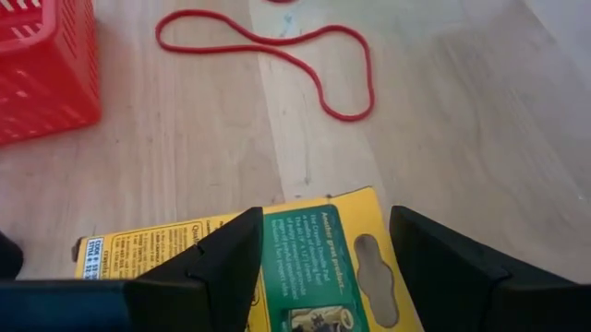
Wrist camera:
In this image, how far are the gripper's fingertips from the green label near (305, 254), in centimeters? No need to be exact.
2 cm.
